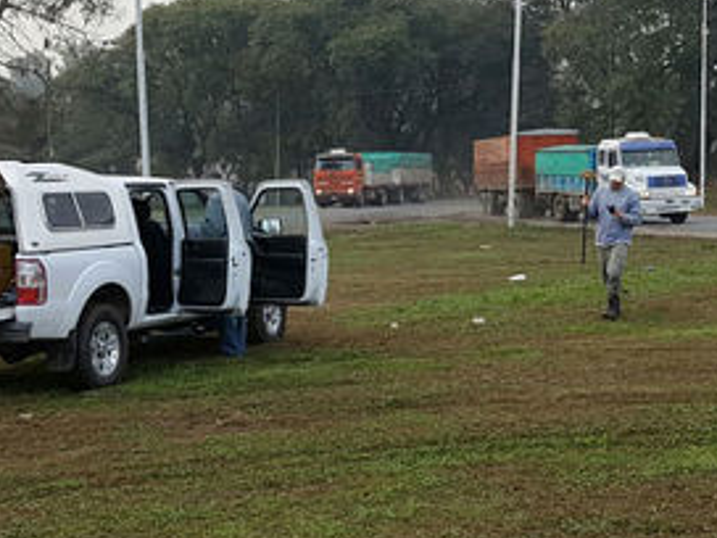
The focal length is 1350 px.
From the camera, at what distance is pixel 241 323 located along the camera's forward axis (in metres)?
12.8

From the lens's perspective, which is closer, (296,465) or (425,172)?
(296,465)

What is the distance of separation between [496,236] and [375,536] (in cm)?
2754

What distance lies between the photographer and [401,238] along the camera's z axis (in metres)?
34.6

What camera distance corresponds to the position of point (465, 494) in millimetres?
7065

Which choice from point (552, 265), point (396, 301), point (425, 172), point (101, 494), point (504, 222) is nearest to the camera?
point (101, 494)

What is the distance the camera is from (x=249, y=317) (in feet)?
44.3

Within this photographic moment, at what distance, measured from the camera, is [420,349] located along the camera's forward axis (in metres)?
13.0

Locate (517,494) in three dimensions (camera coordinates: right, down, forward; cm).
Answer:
(83, 117, 701)

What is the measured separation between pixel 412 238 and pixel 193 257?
22155 mm

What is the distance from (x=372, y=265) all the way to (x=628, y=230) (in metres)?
11.1

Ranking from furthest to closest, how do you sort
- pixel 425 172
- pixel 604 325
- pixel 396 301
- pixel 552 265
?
1. pixel 425 172
2. pixel 552 265
3. pixel 396 301
4. pixel 604 325

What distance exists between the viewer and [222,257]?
12.3 metres

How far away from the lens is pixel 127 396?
10.8 metres

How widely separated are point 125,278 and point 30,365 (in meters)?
2.06

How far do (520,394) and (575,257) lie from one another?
15408 millimetres

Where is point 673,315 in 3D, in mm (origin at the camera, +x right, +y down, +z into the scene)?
(3511, 515, 14863)

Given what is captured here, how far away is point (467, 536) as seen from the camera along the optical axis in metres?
6.24

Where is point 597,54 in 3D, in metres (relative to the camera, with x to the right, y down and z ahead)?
(11.33, -10.21, 63.45)

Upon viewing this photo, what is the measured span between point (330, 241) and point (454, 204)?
35.8 meters

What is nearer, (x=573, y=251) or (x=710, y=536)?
(x=710, y=536)

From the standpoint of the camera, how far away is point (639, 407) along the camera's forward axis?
9.32 m

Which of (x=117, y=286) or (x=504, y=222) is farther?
(x=504, y=222)
